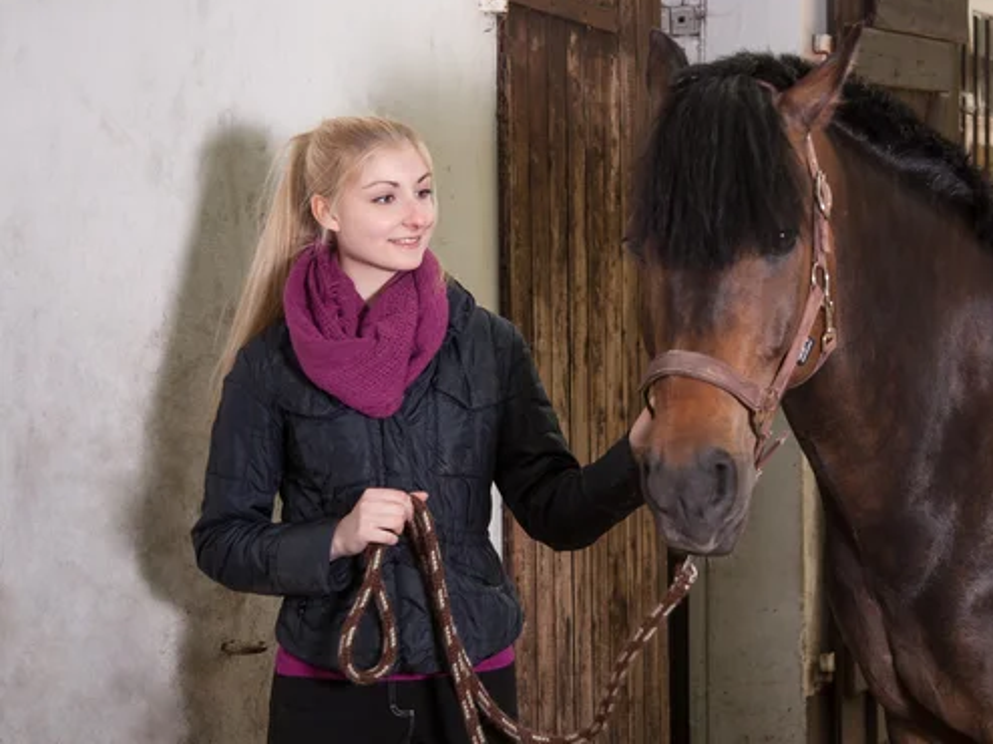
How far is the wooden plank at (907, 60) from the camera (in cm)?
559.4
